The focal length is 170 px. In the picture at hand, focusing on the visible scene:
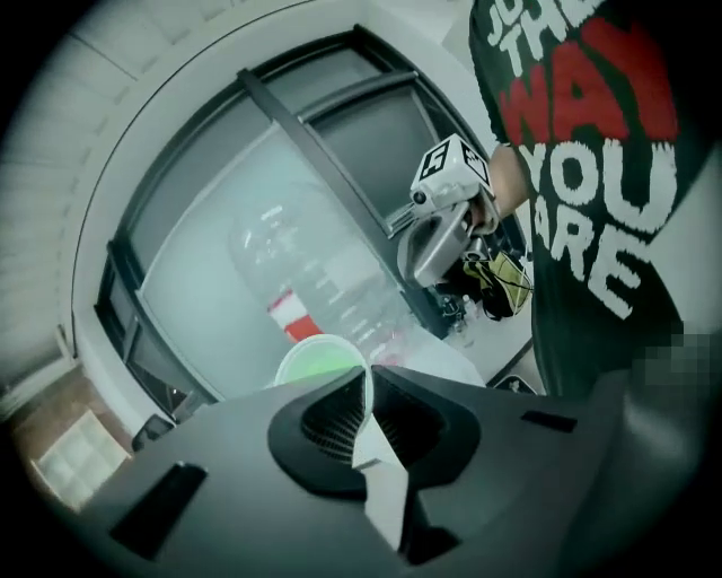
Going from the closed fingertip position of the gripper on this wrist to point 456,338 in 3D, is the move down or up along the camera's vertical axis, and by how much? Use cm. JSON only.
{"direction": "down", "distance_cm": 24.9}

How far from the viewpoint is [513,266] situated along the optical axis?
0.724m

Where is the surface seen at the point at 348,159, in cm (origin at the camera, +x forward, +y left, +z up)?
(80.5, 8.1, 68.6)

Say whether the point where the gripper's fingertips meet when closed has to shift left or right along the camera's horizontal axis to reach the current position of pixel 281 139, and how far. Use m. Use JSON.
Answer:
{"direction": "left", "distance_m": 0.426}

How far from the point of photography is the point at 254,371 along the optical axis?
93.9 centimetres

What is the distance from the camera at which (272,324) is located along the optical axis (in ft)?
2.976

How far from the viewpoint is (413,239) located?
19.6 cm

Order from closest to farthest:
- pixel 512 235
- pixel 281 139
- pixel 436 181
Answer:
1. pixel 436 181
2. pixel 281 139
3. pixel 512 235

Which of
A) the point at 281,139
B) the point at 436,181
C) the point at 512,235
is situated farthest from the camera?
the point at 512,235

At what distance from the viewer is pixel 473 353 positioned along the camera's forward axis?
0.815 metres

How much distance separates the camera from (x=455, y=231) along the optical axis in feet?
0.519

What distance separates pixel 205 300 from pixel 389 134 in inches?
57.78

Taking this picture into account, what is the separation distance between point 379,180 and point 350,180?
17.3 cm

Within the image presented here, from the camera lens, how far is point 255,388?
0.960 m

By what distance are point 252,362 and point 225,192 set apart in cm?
103.3

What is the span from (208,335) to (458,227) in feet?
4.390

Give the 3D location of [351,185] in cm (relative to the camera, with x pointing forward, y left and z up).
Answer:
(80.8, 5.9, 51.7)

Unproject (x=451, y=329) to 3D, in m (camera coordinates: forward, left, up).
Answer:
(0.924, -0.524, -0.258)

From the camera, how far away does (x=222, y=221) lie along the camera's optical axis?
748 mm

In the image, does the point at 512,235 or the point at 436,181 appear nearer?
the point at 436,181

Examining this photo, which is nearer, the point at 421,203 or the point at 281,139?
the point at 421,203

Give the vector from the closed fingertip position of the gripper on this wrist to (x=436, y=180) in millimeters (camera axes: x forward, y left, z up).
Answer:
(56, -74, 172)

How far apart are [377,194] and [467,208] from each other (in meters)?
0.832

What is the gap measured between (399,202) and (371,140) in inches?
15.78

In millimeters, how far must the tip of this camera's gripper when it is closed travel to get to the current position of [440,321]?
983

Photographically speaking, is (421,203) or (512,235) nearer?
(421,203)

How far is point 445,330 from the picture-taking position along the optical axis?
0.954m
